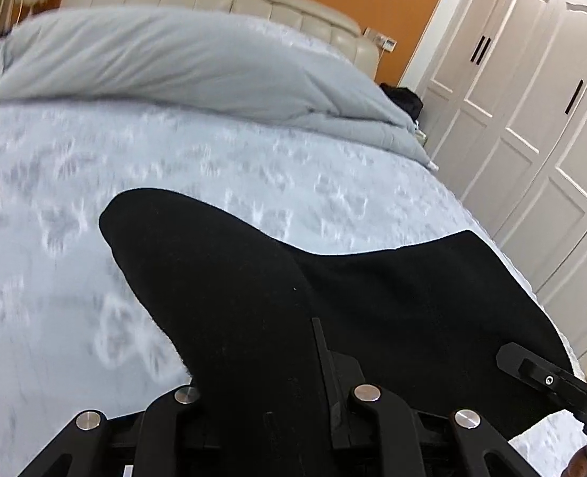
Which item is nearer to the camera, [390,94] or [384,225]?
[384,225]

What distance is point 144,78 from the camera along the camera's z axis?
69.4 cm

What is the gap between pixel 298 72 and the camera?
87.5 centimetres

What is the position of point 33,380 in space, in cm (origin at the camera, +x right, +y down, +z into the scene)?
(-24.2, 13.1, 21.4)

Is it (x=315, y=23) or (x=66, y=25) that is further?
(x=315, y=23)

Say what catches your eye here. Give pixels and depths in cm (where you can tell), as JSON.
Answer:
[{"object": "black pants", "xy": [235, 317]}, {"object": "butterfly-print bedspread", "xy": [13, 237], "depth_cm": 31.5}]

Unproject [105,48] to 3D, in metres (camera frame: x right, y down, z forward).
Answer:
(-0.450, -0.469, 0.604)

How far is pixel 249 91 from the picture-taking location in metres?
0.83

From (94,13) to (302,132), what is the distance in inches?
28.45

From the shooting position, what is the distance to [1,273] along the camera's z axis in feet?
0.89

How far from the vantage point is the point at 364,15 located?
1723mm

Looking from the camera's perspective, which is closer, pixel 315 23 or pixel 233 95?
pixel 233 95

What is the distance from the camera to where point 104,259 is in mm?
361

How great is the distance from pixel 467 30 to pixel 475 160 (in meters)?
0.97

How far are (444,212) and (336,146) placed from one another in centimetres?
39.3

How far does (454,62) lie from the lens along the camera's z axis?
181.4 centimetres

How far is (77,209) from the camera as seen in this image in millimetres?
402

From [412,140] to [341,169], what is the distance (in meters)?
0.58
